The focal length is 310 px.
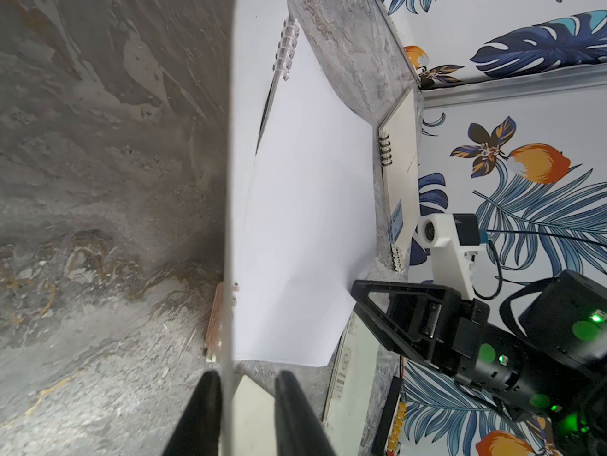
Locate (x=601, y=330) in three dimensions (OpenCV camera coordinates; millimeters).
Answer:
(216, 70, 276)

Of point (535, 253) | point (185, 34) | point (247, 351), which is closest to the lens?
point (185, 34)

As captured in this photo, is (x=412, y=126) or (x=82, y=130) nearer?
(x=82, y=130)

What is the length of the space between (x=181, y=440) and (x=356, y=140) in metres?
0.38

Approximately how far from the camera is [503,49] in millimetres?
613

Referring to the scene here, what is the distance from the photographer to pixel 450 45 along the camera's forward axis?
610mm

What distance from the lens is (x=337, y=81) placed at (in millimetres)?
352

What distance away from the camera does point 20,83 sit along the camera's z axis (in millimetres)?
107

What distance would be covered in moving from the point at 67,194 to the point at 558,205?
30.76 inches

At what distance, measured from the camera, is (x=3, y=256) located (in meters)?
0.11

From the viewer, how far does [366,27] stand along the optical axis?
413mm

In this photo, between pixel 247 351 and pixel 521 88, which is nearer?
pixel 247 351

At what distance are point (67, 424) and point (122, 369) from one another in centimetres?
3.1

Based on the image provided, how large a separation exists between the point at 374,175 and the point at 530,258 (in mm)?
398

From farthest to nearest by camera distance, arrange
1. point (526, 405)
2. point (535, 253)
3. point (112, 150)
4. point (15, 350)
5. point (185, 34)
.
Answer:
point (535, 253)
point (526, 405)
point (185, 34)
point (112, 150)
point (15, 350)

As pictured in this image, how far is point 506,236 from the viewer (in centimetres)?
69.6

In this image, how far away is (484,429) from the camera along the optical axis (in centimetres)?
68.7

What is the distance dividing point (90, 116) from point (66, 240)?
0.06 meters

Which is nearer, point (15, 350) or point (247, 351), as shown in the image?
point (15, 350)

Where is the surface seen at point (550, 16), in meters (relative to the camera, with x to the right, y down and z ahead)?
(0.366, -0.300, 0.526)

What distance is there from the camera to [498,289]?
2.281 ft

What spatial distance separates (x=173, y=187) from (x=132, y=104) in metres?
0.05

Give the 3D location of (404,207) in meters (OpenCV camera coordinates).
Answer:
(0.181, -0.039, 0.616)
